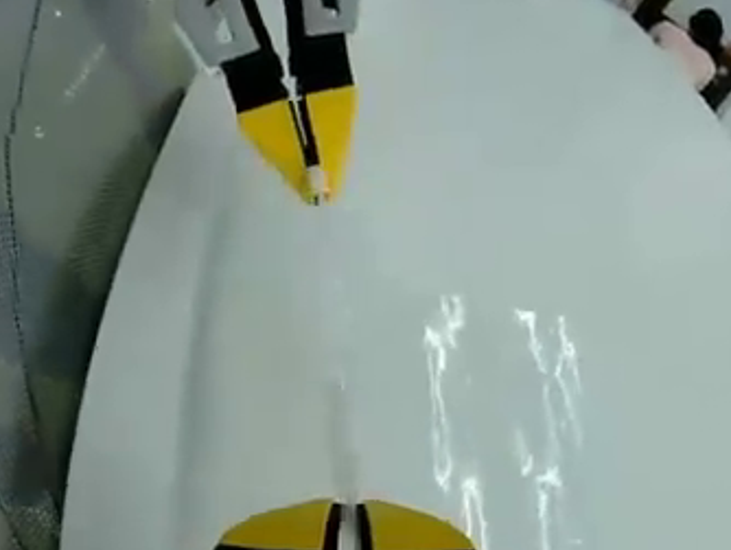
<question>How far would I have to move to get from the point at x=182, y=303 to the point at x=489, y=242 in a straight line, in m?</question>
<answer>about 0.213 m</answer>
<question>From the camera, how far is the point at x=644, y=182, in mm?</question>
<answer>about 488 mm</answer>
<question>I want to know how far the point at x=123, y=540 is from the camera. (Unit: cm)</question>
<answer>about 15.5 cm</answer>
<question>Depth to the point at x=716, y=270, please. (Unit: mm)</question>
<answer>about 457 mm</answer>
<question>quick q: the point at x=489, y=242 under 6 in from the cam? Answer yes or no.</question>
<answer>no</answer>
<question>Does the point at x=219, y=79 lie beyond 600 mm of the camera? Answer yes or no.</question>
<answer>no</answer>
